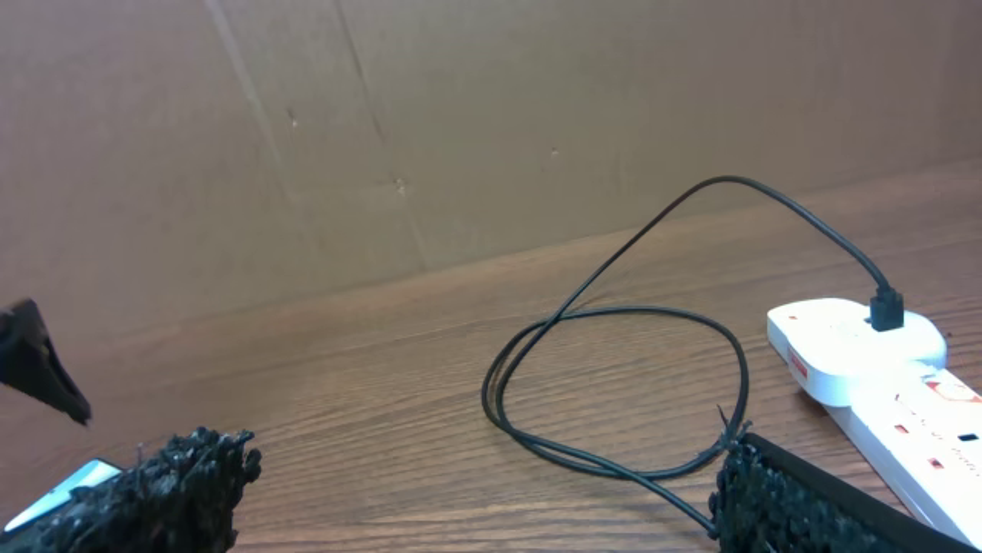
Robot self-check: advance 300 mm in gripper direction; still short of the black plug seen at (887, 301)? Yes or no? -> no
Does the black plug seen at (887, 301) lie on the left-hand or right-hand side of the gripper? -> Right!
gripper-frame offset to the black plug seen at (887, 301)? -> 212 mm to the right, then 51 mm down, then 162 mm forward
